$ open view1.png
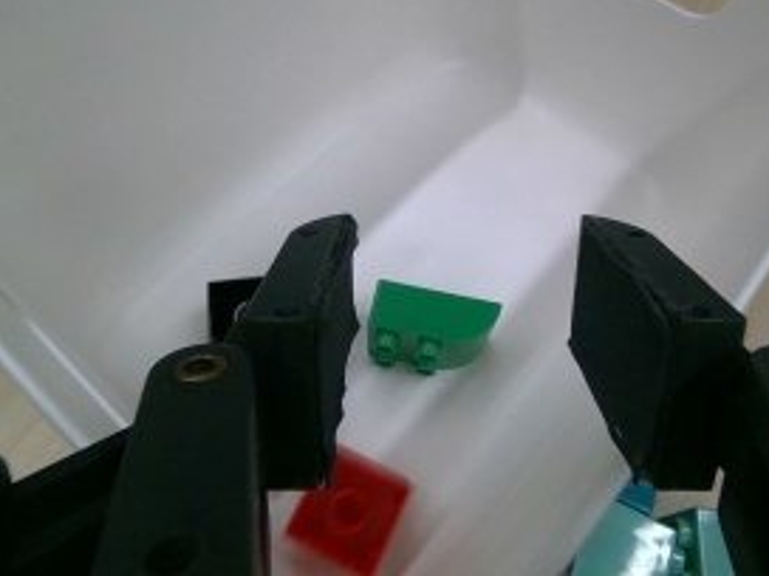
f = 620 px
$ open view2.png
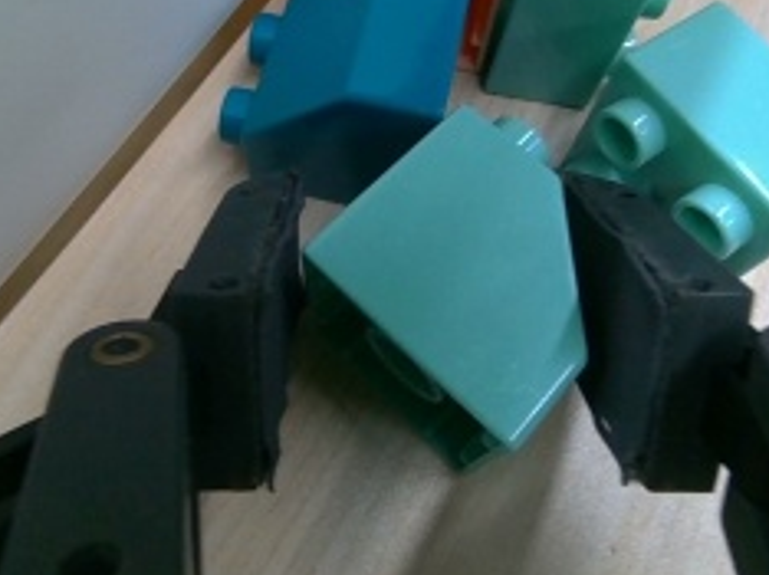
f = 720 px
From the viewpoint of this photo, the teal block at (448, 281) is 3.2in away.
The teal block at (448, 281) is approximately 1.2in in width.
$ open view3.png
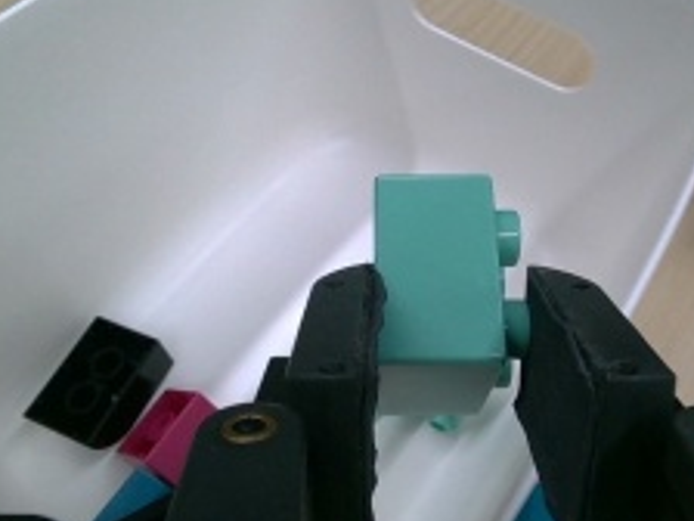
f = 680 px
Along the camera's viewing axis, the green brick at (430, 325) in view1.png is 8.9in out.
